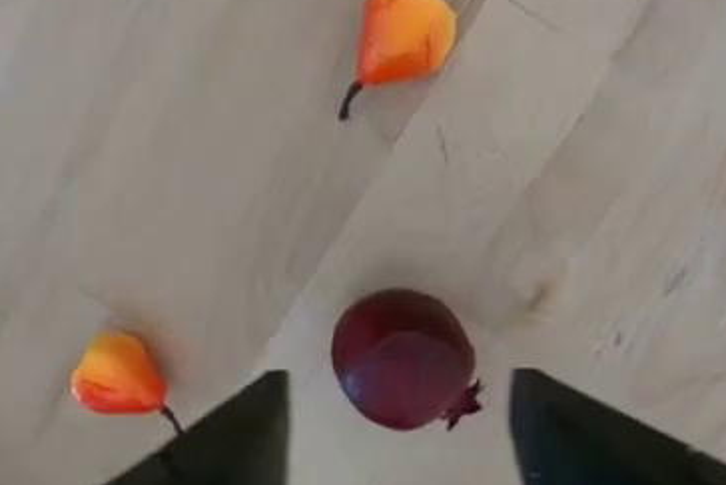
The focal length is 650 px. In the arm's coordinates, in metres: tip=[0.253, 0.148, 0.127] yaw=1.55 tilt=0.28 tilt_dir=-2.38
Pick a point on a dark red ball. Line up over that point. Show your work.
Dark red ball: at (405, 356)
Where the gripper would land: (434, 279)
Error right in the picture: about -0.007 m
Error up in the picture: about -0.020 m
Picture right, in the arm's axes = (cos(yaw), sin(yaw)) = (cos(1.55), sin(1.55)) = (0.021, 1.000)
Picture up, in the arm's axes = (-sin(yaw), cos(yaw)) = (-1.000, 0.021)
Move = error right * picture right + error up * picture up = -0.007 * (0.021, 1.000) + (-0.020) * (-1.000, 0.021) = (0.020, -0.007) m
New position = tip + move = (0.253, 0.148) + (0.020, -0.007) = (0.273, 0.141) m
Length of the move = sqrt(0.020^2 + (-0.007)^2) = 0.021 m
Already lined up (within 0.02 m)? 0.021 >= 0.02, so no
